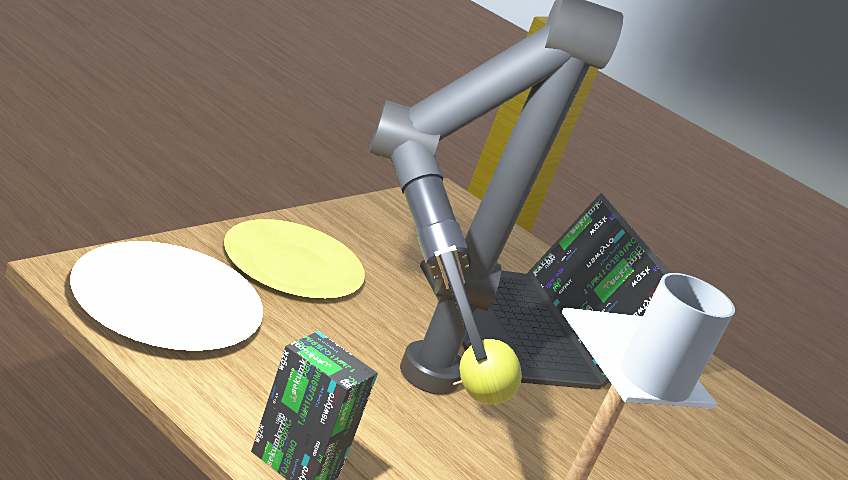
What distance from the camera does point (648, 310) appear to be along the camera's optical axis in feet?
3.673

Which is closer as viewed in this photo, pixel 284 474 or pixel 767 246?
pixel 284 474

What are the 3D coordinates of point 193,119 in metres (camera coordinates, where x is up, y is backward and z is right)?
(0.414, -3.825, -0.793)

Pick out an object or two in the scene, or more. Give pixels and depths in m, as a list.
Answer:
- plate (166, 295): 1.557 m
- box (313, 409): 1.262 m

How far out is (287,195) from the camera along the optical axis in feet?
11.656

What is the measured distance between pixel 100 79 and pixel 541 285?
2430 millimetres

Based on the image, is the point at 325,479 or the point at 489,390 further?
the point at 325,479

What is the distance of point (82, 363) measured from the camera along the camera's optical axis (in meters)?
2.489

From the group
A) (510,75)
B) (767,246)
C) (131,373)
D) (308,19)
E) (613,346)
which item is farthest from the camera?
(308,19)

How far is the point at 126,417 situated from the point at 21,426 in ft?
0.720

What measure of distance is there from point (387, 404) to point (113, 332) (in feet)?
1.228

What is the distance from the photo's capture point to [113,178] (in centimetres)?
327.7

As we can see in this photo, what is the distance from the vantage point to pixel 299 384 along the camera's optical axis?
1265mm

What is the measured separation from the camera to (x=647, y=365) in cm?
111.3

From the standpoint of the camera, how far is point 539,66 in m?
1.284

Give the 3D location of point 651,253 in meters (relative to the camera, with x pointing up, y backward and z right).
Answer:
(-0.022, -1.771, 0.362)

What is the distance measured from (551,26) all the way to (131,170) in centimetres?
232.4

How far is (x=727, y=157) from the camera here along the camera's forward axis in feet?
18.038
